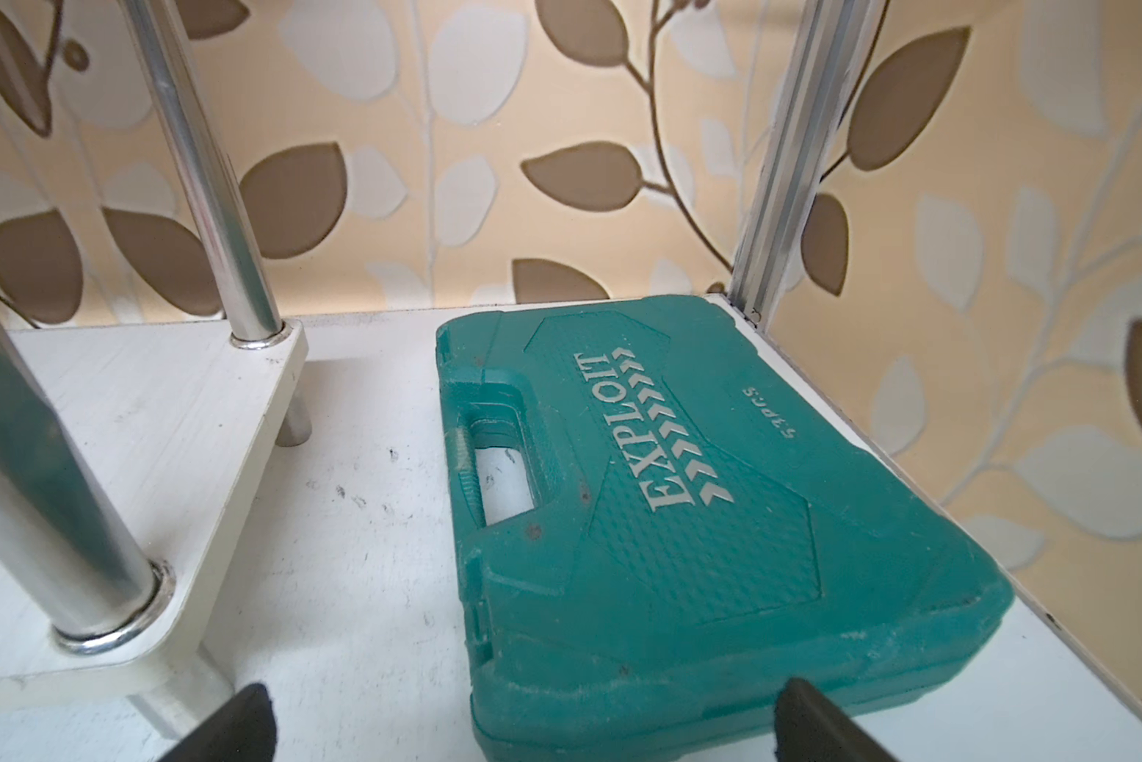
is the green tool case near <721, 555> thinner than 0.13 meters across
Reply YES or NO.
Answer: NO
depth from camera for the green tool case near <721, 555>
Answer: 175 millimeters
